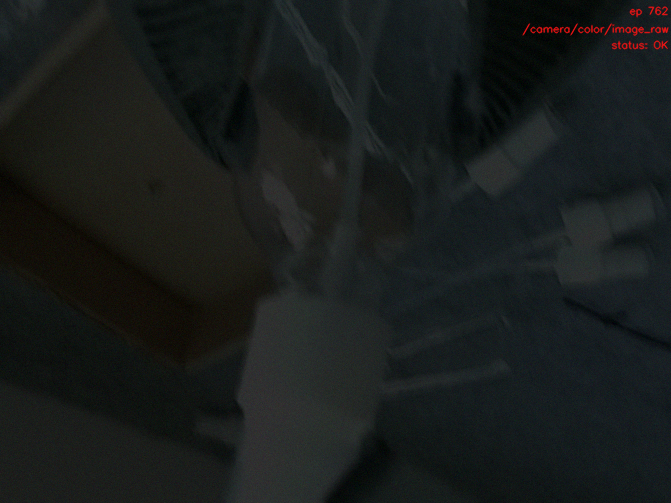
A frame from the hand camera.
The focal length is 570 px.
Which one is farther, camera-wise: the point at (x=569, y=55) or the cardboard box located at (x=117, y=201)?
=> The cardboard box located at (x=117, y=201).
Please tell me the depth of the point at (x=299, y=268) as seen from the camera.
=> 0.100 m.
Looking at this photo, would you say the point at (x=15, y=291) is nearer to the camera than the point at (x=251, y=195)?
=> No.
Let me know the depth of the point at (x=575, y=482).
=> 0.472 m.
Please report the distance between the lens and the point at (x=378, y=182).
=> 0.102 m.
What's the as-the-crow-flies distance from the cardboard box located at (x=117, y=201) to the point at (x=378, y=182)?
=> 0.224 m.
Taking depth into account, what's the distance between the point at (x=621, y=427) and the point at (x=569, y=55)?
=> 0.398 m.
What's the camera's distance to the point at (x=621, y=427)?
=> 0.412 m.
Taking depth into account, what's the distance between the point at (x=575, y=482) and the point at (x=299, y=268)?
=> 0.463 m.
